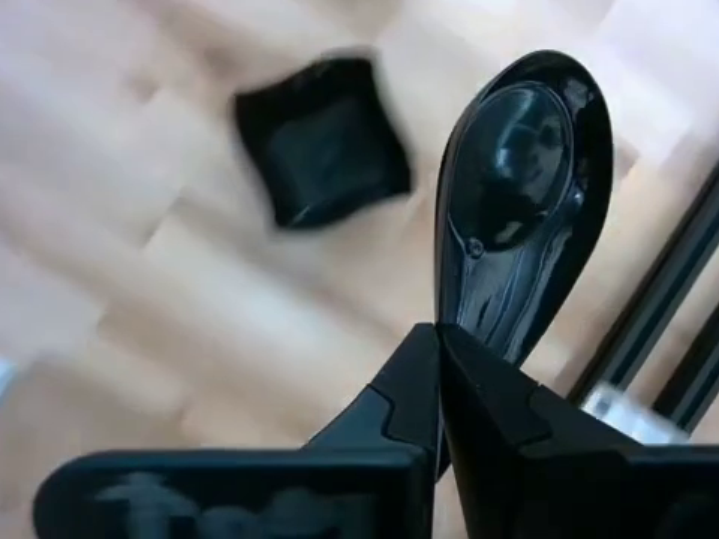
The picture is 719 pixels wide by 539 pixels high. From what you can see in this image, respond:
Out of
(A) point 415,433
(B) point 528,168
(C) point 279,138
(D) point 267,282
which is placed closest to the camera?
(A) point 415,433

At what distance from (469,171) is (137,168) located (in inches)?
9.97

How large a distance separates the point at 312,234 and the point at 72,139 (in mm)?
155

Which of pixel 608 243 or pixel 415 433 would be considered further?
pixel 608 243

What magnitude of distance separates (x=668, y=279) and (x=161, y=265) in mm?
319

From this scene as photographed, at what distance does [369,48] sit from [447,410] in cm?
26.7

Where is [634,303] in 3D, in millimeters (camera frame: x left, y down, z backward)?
(-181, 22, -304)

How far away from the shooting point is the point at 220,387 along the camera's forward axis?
0.317 m

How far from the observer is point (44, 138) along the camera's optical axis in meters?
0.309

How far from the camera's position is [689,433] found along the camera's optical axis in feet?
0.962

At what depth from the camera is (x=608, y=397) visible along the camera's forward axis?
28.9 centimetres

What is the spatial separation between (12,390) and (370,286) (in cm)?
23.1

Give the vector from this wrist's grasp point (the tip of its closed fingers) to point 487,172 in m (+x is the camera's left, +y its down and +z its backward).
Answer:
(-0.012, -0.042, -0.012)

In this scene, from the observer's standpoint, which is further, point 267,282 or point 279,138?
point 267,282

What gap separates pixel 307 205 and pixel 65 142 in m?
0.156

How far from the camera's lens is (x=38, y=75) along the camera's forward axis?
30.7 cm

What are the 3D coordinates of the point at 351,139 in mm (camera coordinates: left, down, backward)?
(4, -79, -299)

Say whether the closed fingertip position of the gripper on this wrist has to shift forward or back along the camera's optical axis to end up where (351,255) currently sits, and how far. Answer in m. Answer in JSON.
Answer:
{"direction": "forward", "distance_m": 0.202}

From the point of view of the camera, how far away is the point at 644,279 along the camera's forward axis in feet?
1.003

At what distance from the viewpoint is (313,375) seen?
0.315 m

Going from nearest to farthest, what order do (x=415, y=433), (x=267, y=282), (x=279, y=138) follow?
(x=415, y=433) → (x=279, y=138) → (x=267, y=282)

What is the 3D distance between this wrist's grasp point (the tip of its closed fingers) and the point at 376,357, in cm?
20.9

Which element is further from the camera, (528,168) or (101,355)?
(101,355)

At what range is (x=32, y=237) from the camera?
313 mm

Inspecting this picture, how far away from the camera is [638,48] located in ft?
0.973

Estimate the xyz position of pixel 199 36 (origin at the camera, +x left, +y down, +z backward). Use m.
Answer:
(0.096, -0.142, -0.303)

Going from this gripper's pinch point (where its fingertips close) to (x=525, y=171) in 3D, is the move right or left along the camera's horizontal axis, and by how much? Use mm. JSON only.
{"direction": "right", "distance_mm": 22}
